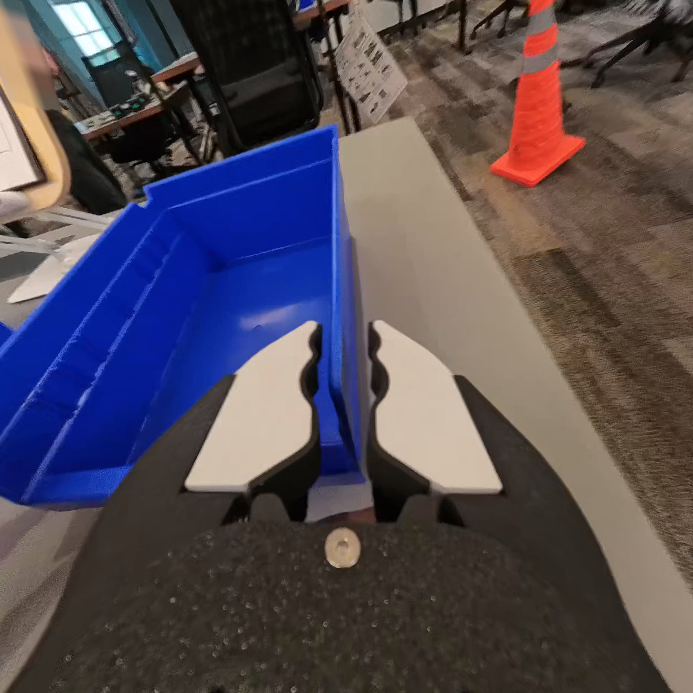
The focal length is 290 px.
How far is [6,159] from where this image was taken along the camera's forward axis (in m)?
0.312

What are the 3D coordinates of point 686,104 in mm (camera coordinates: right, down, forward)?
(1792, -1278, 1533)

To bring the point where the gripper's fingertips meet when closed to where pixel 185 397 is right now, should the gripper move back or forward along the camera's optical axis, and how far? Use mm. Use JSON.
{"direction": "forward", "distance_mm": 109}

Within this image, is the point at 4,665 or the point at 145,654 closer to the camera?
the point at 145,654

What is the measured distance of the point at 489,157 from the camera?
1.719m

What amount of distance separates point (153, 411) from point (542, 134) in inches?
73.18

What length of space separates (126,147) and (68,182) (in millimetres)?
2715

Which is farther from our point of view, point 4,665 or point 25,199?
point 25,199

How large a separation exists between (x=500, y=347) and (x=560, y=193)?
1.645 metres

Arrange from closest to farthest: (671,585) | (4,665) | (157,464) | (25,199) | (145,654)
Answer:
(145,654)
(157,464)
(671,585)
(4,665)
(25,199)

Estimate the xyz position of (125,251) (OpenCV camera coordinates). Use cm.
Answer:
(-20.0, -8.7, 26.4)

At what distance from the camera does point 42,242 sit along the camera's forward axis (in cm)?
49.9

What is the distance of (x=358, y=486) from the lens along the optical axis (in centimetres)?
17.7

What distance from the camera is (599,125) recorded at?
162.6 cm

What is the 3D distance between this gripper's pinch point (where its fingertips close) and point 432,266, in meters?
0.168

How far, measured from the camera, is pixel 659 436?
0.740 metres

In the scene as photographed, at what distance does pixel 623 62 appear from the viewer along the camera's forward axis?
1991 millimetres

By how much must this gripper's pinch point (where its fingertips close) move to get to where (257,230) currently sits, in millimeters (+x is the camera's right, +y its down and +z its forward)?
(-104, -126, 196)

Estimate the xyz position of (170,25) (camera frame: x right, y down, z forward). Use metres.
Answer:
(-1.809, -3.307, 2.995)

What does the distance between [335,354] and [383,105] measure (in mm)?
2403

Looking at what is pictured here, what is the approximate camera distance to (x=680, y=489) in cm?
67.2

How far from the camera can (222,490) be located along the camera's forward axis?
62mm

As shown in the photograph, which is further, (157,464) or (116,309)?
(116,309)

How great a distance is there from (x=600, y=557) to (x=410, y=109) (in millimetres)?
3246

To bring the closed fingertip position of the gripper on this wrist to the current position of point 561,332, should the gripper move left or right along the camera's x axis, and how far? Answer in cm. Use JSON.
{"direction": "right", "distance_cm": 71.8}

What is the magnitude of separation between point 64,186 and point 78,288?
0.659 feet

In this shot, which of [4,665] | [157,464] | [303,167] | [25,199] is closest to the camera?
[157,464]
